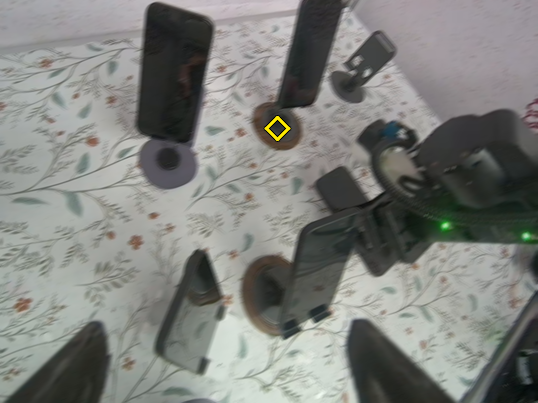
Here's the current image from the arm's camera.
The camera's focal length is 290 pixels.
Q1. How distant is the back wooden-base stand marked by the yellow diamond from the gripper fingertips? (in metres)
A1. 0.441 meters

